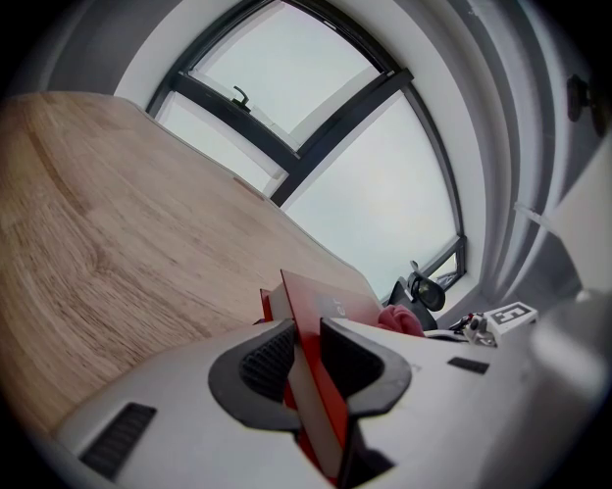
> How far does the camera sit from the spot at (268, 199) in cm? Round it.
about 49 centimeters
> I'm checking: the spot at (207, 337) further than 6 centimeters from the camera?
yes
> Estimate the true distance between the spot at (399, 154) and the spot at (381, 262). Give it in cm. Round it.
about 86 centimeters
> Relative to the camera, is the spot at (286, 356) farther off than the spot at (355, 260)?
no
